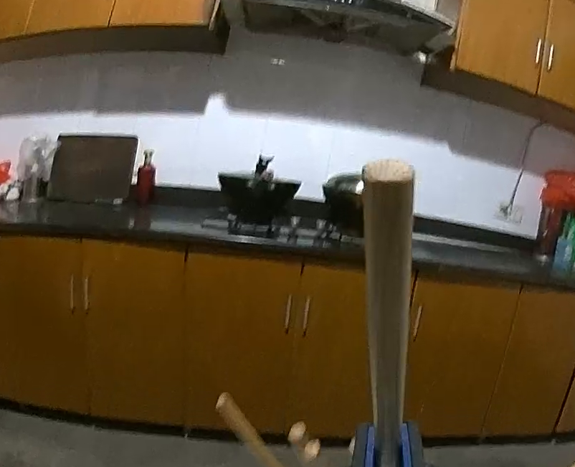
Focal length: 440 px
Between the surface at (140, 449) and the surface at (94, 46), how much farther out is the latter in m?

0.34 metres

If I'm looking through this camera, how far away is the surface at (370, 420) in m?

1.50 metres

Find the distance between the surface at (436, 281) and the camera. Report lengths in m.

1.43 metres

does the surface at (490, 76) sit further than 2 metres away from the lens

no

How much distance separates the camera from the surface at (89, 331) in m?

1.42 metres

